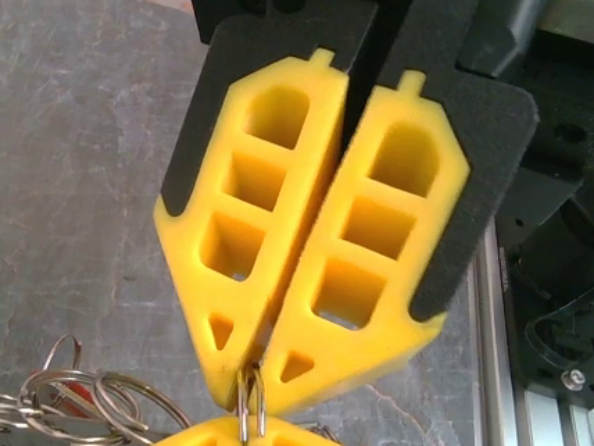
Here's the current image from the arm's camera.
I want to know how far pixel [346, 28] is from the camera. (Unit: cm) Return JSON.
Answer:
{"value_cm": 9.9}
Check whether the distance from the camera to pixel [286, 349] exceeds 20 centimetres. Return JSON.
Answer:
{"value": false}
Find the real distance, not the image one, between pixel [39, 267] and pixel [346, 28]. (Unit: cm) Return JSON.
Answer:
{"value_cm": 29.3}
